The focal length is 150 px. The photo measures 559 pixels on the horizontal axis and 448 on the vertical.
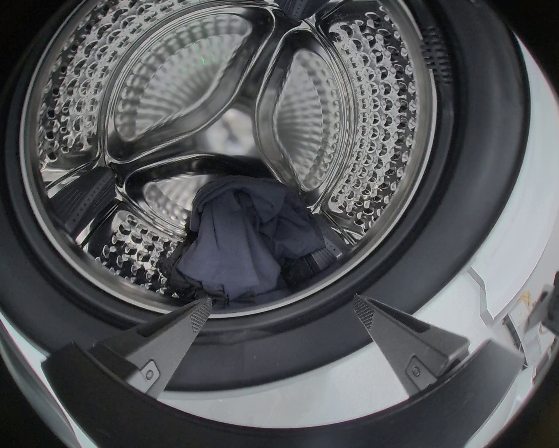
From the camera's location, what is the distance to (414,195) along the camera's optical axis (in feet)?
0.364

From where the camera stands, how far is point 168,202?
25.5 cm

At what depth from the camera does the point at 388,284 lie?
0.116 metres

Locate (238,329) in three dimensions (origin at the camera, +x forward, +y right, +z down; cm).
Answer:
(12.7, -4.0, 10.4)

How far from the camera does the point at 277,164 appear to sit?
0.264 metres

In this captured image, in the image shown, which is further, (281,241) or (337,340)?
(281,241)

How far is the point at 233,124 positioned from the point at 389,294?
294mm

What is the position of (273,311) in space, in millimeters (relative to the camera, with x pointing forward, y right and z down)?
(150, -5, 95)

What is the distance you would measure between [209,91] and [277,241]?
242mm

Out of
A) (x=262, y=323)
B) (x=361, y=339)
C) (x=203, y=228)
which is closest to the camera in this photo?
(x=361, y=339)

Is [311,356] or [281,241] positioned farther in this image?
[281,241]

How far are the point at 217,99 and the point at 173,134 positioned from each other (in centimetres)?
8.8

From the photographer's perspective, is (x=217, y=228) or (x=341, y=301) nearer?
(x=341, y=301)

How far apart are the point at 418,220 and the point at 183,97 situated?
0.327 metres

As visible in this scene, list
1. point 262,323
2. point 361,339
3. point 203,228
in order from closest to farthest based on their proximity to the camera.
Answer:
point 361,339 → point 262,323 → point 203,228

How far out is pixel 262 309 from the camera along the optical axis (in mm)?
151

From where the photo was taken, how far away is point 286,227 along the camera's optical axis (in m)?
0.220

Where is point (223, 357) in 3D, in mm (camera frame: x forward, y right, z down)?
(103, -49, 120)

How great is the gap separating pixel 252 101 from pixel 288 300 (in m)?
0.280

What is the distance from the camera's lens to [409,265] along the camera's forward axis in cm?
10.4

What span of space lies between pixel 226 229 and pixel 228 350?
0.430 ft

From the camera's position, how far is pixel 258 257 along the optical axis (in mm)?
187

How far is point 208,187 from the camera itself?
0.183 meters
